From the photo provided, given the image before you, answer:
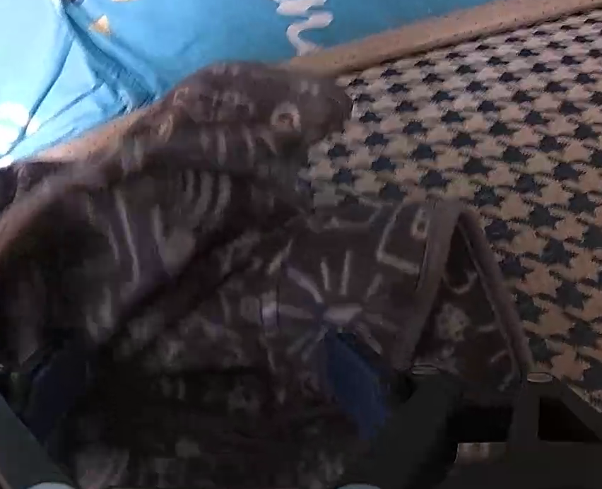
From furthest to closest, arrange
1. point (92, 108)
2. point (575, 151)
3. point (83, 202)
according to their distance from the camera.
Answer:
1. point (92, 108)
2. point (575, 151)
3. point (83, 202)

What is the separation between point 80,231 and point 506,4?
34.7cm

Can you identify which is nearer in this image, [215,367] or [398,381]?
[398,381]

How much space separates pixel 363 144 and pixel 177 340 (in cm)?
17.5

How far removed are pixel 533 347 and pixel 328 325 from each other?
9.4cm

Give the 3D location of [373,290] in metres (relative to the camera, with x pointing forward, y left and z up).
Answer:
(0.185, -0.026, -0.016)

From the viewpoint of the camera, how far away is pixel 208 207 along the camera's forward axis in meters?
0.18

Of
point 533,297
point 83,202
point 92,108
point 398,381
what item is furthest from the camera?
point 92,108

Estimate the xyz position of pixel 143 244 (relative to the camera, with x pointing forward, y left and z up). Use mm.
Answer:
(172, 53, 0)

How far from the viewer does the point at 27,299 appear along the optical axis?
6.24 inches

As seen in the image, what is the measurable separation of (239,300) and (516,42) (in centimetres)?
27.9

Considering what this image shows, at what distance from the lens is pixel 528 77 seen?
0.998 ft

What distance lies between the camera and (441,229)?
0.18 m

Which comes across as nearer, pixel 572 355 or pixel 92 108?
pixel 572 355

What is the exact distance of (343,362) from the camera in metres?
0.12

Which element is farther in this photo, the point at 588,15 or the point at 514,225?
the point at 588,15

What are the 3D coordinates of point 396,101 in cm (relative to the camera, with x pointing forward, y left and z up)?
(32.4, -6.3, 9.0)

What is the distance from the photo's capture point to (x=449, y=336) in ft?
0.66

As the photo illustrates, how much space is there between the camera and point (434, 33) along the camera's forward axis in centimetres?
35.2

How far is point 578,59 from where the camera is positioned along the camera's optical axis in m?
0.30

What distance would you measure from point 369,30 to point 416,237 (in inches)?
9.65

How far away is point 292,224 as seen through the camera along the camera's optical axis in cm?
19.4

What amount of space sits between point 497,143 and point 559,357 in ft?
0.42
